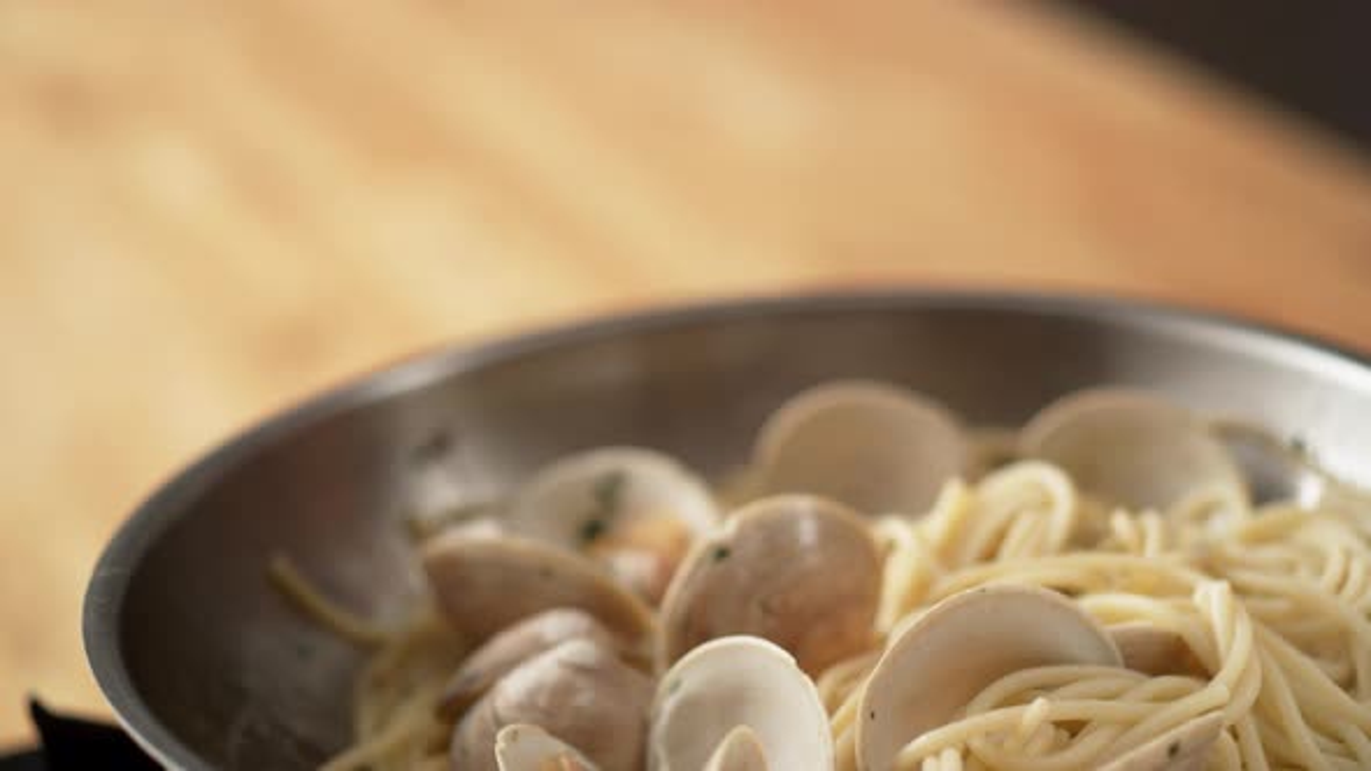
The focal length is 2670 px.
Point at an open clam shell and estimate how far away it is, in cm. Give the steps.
Location: (524, 586)
Endpoints: (424, 567), (649, 609)
Apparent size = √((649 − 424)² + (609 − 567)²) = 229 px
True size ≈ 4.8 cm
Distance from the camera = focal length × true size / apparent size = 2670 × 4.8 / 229 = 56.0 cm
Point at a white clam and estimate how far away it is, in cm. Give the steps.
Location: (1130, 449)
Endpoints: (1028, 423), (1242, 477)
Apparent size = √((1242 − 1028)² + (477 − 423)²) = 221 px
True size ≈ 5.0 cm
Distance from the camera = focal length × true size / apparent size = 2670 × 5.0 / 221 = 60.4 cm
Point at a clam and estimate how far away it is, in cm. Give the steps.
Location: (779, 584)
Endpoints: (663, 604), (879, 563)
Apparent size = √((879 − 663)² + (604 − 563)²) = 220 px
True size ≈ 4.3 cm
Distance from the camera = focal length × true size / apparent size = 2670 × 4.3 / 220 = 52.2 cm
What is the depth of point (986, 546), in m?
0.586
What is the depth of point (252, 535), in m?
0.581
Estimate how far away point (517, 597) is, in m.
0.553
